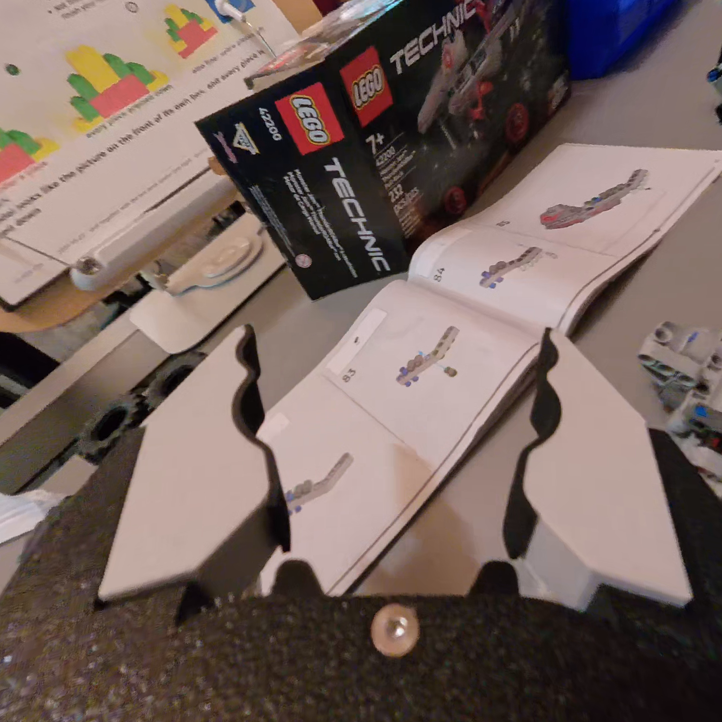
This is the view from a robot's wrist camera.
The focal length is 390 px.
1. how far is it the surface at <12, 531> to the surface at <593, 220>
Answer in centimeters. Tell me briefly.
Around 45.5 cm, point to point.
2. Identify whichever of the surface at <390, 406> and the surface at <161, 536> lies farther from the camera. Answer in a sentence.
The farther one is the surface at <390, 406>.
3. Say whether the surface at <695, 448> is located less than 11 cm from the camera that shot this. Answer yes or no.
No.
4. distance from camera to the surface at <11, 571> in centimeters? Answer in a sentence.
The surface at <11, 571> sits about 28.0 cm away.
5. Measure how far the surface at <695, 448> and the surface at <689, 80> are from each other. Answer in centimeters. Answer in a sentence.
I get 34.2 cm.
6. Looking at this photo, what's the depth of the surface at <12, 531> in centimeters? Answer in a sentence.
It's 29.9 cm away.
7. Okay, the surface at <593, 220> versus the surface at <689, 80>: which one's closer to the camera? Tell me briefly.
The surface at <593, 220>, it seems.
